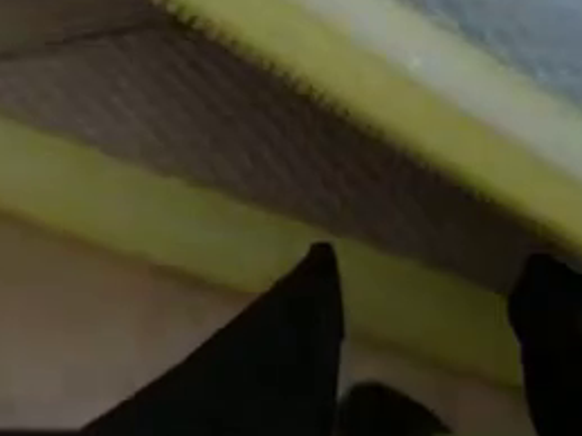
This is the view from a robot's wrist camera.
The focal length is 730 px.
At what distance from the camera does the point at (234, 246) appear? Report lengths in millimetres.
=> 129mm
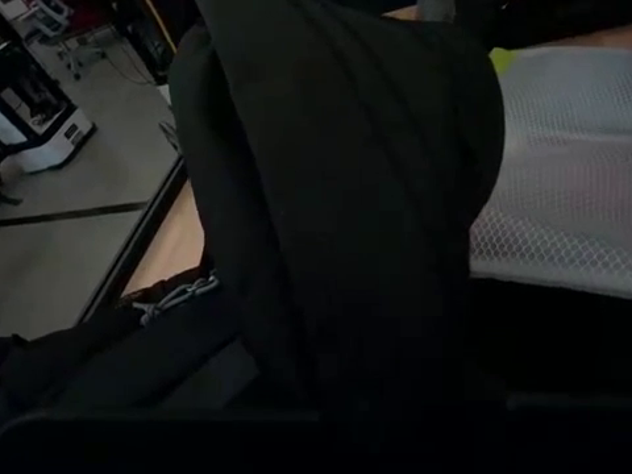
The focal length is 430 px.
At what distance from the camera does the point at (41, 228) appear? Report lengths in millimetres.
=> 2549mm
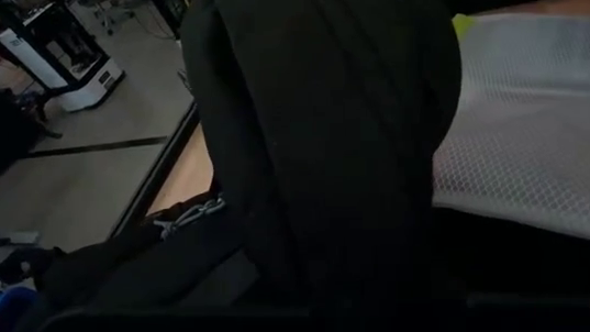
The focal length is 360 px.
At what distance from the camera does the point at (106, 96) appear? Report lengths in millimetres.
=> 3184mm
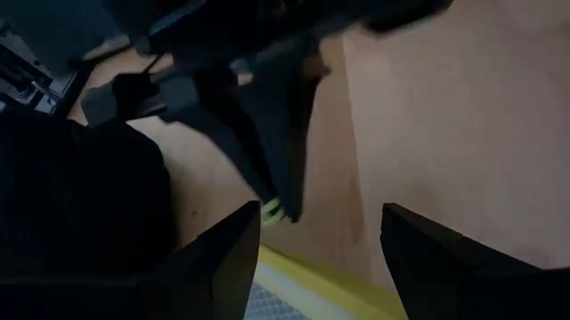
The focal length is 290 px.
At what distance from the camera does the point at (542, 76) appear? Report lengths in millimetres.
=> 187mm
